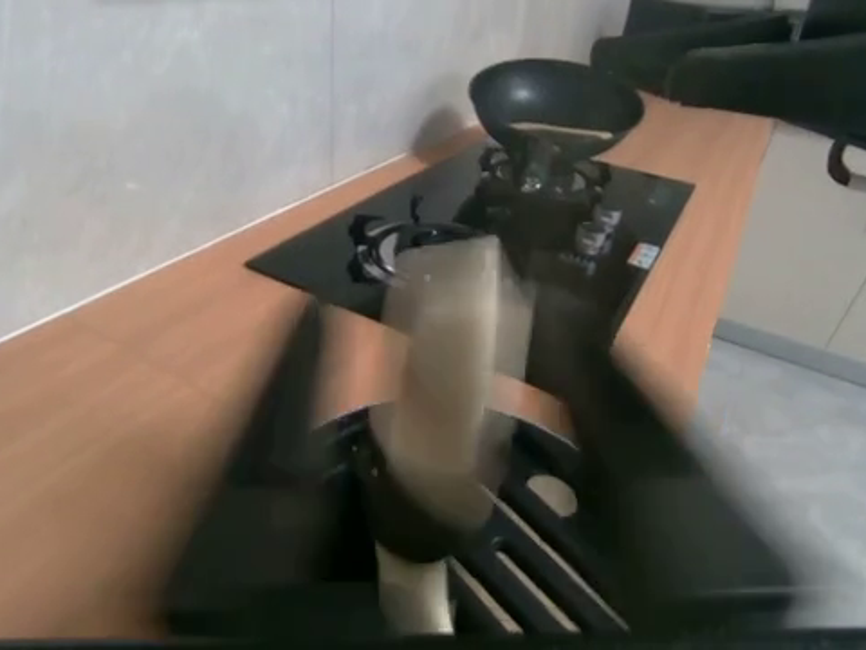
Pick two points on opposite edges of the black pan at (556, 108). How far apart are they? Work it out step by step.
Physical size ≈ 26.4 cm
Edges: (474, 102), (641, 116)
Size in the image = √((641 - 474)² + (116 - 102)²) = 168 px
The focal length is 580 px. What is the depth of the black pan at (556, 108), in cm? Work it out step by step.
Distance = focal length · physical size / size in the image = 580 · 26.4 / 168 = 91.1 cm
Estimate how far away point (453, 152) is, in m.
1.072
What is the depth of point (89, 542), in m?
0.374
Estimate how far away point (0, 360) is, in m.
0.515
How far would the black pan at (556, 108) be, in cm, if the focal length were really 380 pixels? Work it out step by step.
Distance = focal length · physical size / size in the image = 380 · 26.4 / 168 = 59.7 cm
